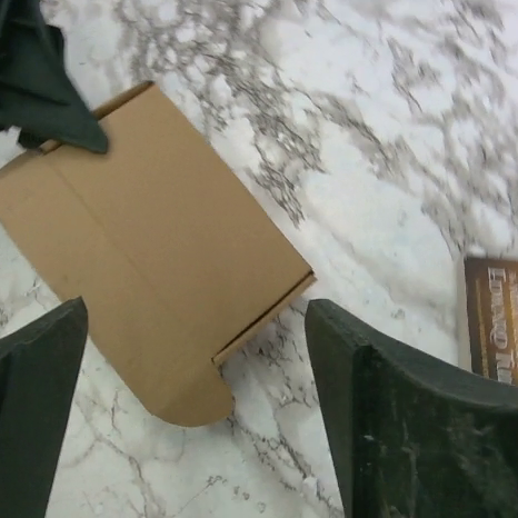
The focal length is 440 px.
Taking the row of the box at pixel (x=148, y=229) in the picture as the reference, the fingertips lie below it.
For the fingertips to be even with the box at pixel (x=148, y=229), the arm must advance 11 centimeters.
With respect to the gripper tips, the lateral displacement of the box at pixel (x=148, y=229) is 3 centimeters to the left.
